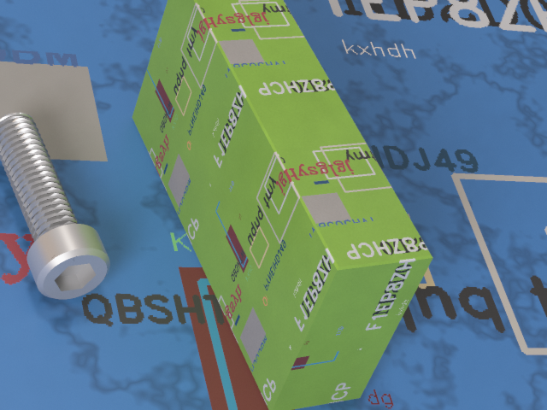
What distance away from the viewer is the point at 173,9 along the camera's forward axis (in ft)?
2.289

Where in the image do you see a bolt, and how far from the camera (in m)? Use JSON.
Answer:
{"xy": [49, 215], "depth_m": 0.661}

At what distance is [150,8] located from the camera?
811 mm

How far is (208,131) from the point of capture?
0.679 m

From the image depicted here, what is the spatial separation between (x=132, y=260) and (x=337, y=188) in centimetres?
11.2

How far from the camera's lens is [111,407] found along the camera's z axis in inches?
24.90

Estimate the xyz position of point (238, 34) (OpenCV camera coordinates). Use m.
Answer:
(-0.014, -0.071, 0.671)

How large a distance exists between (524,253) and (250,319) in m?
0.166

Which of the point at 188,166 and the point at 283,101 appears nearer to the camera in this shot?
the point at 283,101

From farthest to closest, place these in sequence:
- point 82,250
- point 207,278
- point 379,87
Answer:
point 379,87
point 207,278
point 82,250

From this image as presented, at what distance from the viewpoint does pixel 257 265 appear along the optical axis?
2.130 ft

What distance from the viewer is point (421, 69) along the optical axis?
840mm

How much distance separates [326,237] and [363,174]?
0.136ft

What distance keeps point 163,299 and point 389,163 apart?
15.6 cm

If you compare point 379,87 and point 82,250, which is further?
point 379,87

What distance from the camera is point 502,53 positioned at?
34.26 inches

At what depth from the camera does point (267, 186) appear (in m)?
0.635

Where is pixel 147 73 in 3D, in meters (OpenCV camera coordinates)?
(-0.057, -0.059, 0.730)
